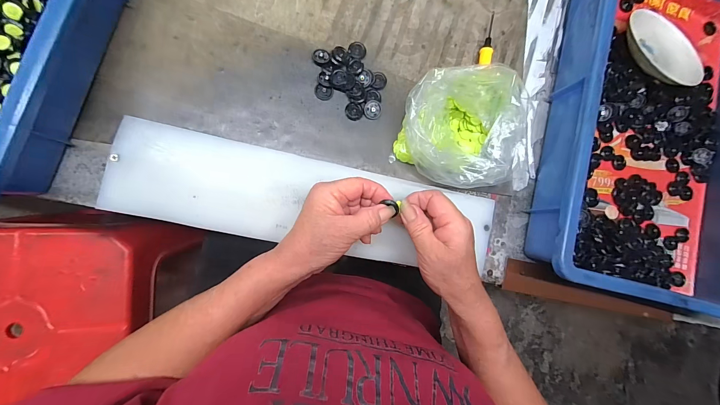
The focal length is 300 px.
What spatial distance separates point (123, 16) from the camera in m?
0.300

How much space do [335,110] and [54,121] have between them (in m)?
0.249

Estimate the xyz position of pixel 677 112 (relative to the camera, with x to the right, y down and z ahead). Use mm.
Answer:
(413, -116, 396)

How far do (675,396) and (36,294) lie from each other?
1.821 metres

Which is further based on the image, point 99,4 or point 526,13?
point 526,13

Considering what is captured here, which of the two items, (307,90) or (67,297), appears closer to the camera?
(307,90)

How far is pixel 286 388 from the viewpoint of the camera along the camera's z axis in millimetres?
194

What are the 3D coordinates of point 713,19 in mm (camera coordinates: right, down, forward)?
(492, -254, 423)

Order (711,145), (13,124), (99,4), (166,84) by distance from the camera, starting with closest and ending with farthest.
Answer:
(13,124), (99,4), (166,84), (711,145)

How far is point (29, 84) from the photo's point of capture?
0.725ft

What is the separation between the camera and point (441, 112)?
1.059ft

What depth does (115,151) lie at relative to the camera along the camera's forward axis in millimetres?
291

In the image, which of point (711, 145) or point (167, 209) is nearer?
point (167, 209)

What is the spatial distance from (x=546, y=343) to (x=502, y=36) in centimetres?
107.0

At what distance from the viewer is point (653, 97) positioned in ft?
1.286

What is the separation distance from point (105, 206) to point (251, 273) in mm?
160

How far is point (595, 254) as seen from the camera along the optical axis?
1.172ft

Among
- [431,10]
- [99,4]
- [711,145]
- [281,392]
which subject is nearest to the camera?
[281,392]

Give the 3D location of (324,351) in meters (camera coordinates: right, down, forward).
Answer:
(-0.026, 0.110, 0.225)

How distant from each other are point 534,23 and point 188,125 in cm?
43.3

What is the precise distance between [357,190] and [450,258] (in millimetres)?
100

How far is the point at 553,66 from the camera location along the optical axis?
389 mm

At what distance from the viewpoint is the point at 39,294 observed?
42.3cm
